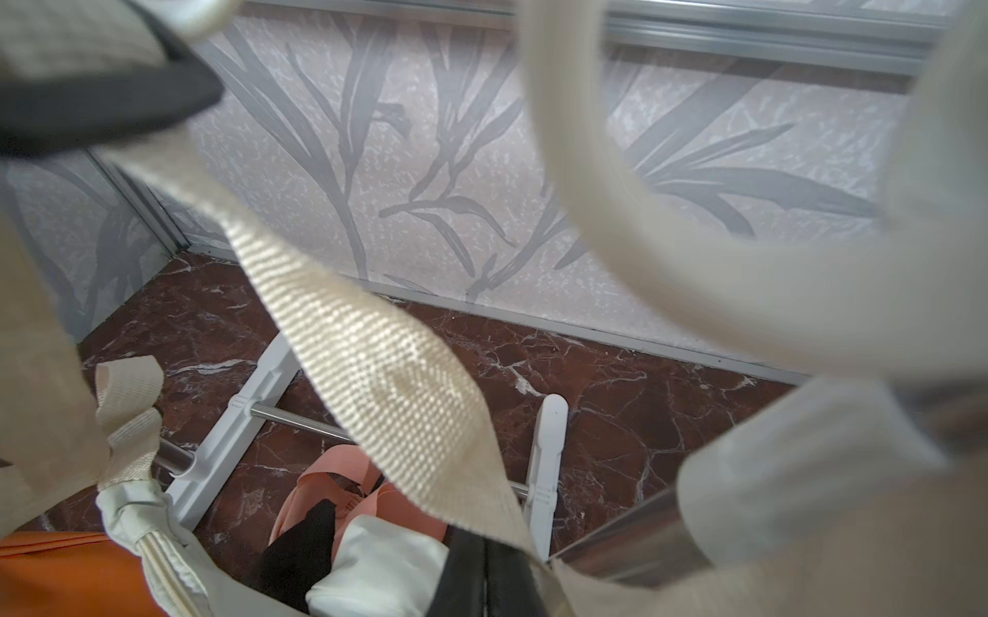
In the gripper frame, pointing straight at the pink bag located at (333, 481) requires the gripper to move down.
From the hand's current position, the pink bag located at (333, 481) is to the left.
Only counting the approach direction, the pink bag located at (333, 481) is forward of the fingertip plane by 20 centimeters.
